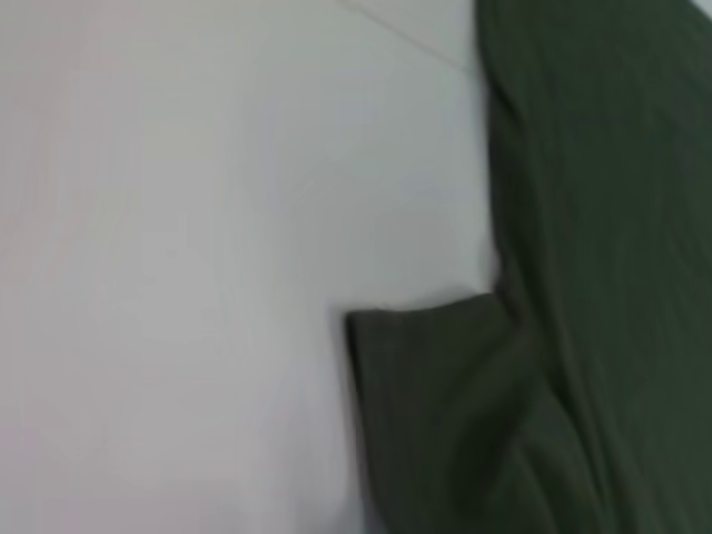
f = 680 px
What is the distance between the camera and the spot at pixel x=47, y=121?
=> It's about 8.5 inches away.
The spot at pixel x=171, y=313 — depth?
=> The camera is 8.4 inches from the spot at pixel x=171, y=313.
How far is the spot at pixel x=332, y=73 from where the picture was taken?
=> The camera is 12.0 inches from the spot at pixel x=332, y=73.
Is the distance from the camera to the spot at pixel x=581, y=46 smaller than the distance from the camera to the spot at pixel x=247, y=201?
=> nope
So how far away from us is the spot at pixel x=685, y=288 in this picture?
=> 16.0 inches, roughly.
How far does the spot at pixel x=35, y=180 lie from the point of view of this shot?
=> Depth: 8.1 inches.
